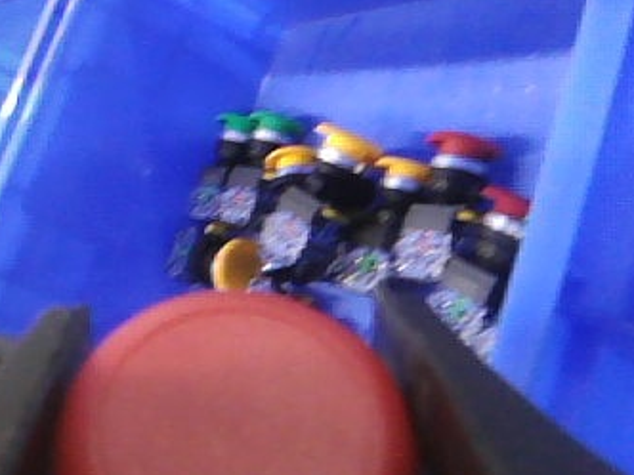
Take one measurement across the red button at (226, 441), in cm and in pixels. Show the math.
Real size ≈ 3.5 cm
Edges: (56, 441), (413, 441)
Size in pixels = 413 − 56 = 357 px
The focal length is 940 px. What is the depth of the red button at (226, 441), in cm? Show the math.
Distance from the camera = focal length × real size ÷ size in pixels = 940 × 3.5 ÷ 357 = 9.2 cm
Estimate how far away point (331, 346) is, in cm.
10.2
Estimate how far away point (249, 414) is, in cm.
9.6
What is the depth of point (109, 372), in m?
0.099
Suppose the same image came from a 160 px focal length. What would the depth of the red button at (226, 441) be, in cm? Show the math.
Distance from the camera = focal length × real size ÷ size in pixels = 160 × 3.5 ÷ 357 = 1.6 cm
